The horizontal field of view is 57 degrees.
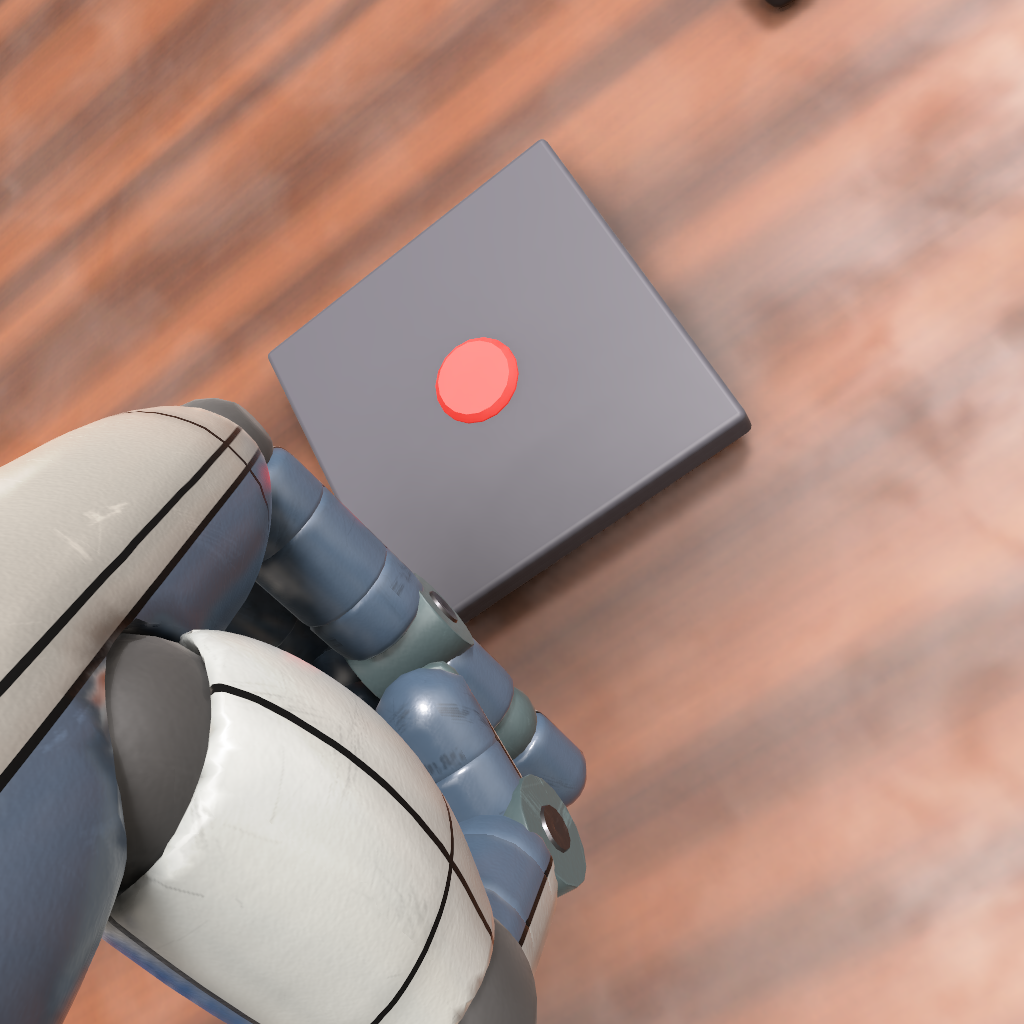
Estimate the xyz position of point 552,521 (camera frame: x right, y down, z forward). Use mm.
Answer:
(11, 3, 250)

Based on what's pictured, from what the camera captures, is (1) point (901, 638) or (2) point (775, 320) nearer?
(1) point (901, 638)

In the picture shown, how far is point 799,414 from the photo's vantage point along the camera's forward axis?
25.1cm

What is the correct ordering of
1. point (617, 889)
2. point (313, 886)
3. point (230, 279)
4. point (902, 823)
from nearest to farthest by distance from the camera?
point (313, 886) < point (902, 823) < point (617, 889) < point (230, 279)

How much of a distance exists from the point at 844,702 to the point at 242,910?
185 millimetres

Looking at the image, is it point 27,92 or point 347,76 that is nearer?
point 347,76

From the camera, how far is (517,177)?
0.279 meters

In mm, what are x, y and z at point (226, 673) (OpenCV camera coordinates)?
(-25, 14, 82)

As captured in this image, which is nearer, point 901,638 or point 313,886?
point 313,886

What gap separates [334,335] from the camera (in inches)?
11.50

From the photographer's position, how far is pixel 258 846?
0.255 ft

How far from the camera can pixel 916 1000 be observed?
0.693 feet

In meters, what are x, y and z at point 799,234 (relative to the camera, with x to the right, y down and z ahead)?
(0.080, -0.077, 0.263)

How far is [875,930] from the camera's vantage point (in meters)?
0.217

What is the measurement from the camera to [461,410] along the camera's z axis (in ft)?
0.872

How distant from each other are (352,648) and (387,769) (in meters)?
0.056

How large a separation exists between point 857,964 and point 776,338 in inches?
6.20

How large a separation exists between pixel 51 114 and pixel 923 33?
34.4 centimetres

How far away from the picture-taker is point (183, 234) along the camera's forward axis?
356mm

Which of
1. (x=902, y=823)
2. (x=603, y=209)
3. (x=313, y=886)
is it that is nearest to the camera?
(x=313, y=886)

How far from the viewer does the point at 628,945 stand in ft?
0.778

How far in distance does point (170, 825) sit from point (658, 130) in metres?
0.264

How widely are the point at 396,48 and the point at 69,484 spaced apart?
294mm
